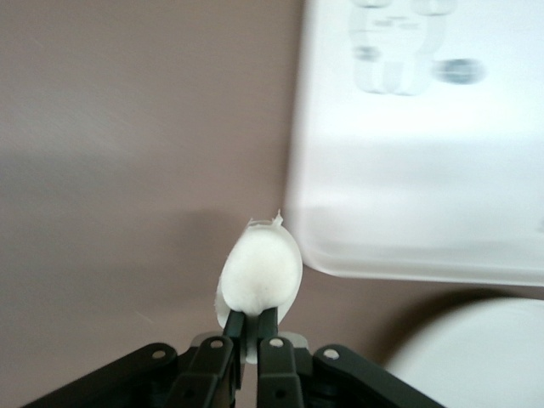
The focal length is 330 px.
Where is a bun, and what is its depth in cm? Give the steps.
Position in the image: (259, 276)
Edges: (222, 271), (301, 265)
Apparent span = √((301 − 222)² + (271 − 265)²) = 79 px
Actual span ≈ 3.6 cm
Distance from the camera = focal length × actual span ÷ apparent span = 330 × 3.6 ÷ 79 = 15.0 cm
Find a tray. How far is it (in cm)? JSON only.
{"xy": [425, 195], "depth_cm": 22.1}
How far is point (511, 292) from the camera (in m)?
0.242
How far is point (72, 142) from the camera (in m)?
0.206
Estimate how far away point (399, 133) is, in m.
0.213
